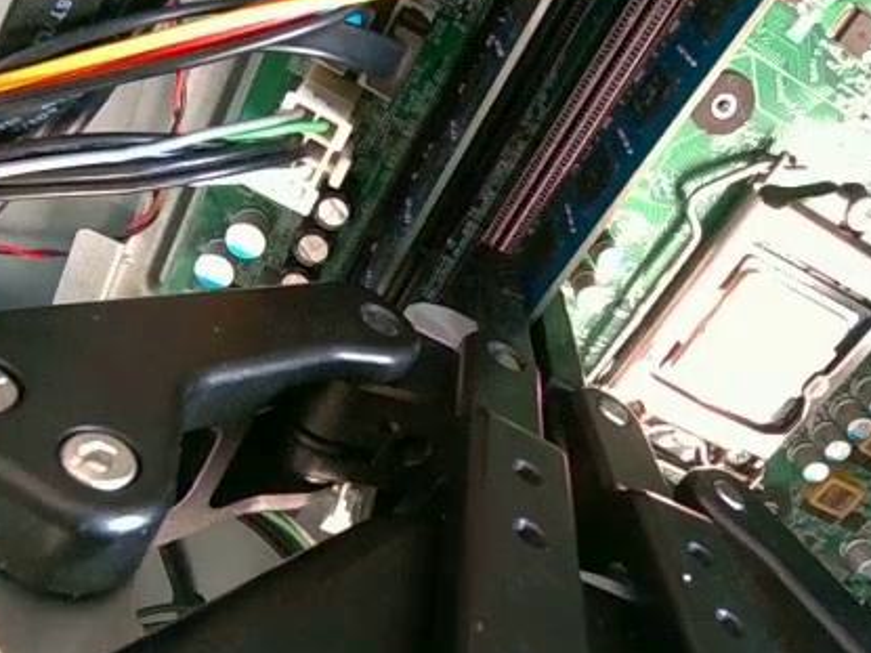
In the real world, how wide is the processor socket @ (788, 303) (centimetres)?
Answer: around 5.4 cm
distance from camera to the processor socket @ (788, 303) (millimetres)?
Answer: around 174 mm
